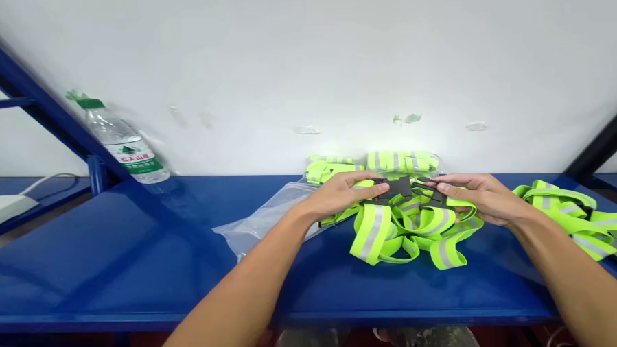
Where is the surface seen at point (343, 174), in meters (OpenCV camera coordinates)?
(0.049, 0.003, 0.300)

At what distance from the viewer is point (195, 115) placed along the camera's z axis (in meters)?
0.533

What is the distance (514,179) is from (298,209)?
2.013ft

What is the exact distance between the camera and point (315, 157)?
0.512m

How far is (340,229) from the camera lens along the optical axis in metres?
0.370

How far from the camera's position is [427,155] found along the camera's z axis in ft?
1.377

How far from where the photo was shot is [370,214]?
0.853ft

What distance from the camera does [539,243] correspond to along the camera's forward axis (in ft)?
0.621

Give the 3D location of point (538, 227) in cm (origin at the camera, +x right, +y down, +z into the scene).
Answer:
(26.6, 8.1, 19.3)

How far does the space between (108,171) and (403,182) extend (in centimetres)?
69.0

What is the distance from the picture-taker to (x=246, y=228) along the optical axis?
355 mm

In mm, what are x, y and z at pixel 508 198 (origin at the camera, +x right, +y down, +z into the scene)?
(236, 37, 210)

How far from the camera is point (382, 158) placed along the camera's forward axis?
44.1 cm

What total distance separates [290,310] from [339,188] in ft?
0.756

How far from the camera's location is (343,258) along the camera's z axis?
0.329 meters
